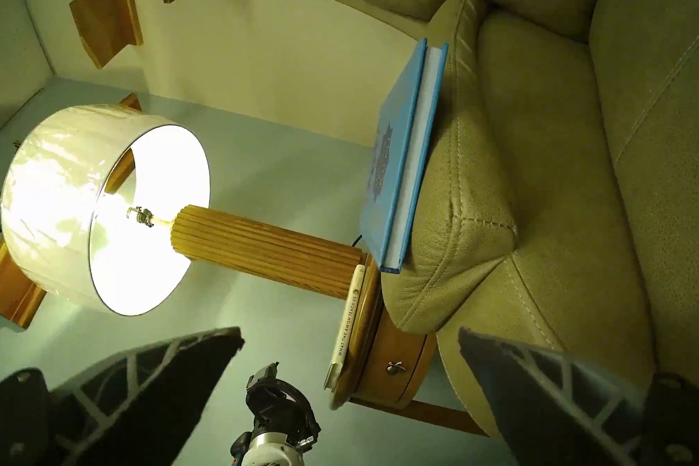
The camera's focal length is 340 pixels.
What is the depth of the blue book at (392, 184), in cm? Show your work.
Actual size ≈ 15.7 cm
Endpoints: (377, 264), (422, 39)
Apparent size = √((422 − 377)² + (264 − 39)²) = 229 px
Depth = focal length × actual size / apparent size = 340 × 15.7 / 229 = 23.3 cm
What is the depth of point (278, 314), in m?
1.05
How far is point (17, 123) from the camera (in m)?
1.38
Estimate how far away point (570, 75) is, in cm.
34.3
